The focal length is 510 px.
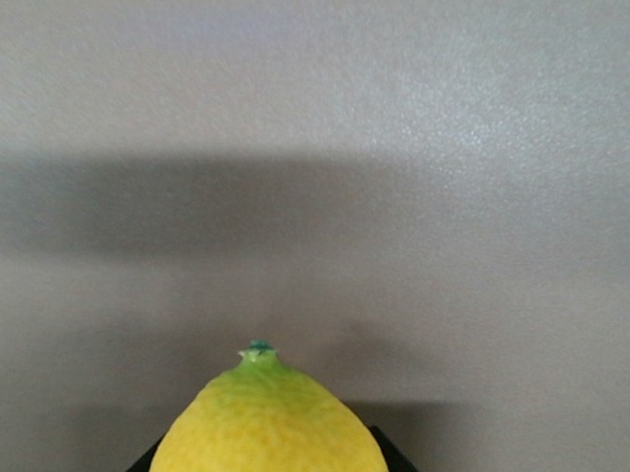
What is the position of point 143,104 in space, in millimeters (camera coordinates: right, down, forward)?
(-50, -38, 147)

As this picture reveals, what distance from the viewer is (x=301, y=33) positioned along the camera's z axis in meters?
0.143

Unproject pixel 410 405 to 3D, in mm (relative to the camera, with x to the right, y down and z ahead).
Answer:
(31, 54, 159)

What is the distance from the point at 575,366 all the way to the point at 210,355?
11.5 centimetres

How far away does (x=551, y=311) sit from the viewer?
15.3 centimetres

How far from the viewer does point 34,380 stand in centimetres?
16.3

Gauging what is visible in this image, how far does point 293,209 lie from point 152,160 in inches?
1.74

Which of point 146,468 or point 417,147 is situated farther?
point 417,147

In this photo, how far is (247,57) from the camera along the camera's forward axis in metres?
0.144

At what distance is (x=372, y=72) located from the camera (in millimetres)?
144

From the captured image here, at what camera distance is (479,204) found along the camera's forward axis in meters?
0.148

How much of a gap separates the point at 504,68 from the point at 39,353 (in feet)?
0.548

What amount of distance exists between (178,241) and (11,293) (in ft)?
0.191

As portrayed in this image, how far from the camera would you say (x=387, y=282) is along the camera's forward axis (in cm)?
15.3

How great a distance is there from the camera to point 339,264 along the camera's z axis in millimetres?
153

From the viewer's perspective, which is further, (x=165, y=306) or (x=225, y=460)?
(x=165, y=306)
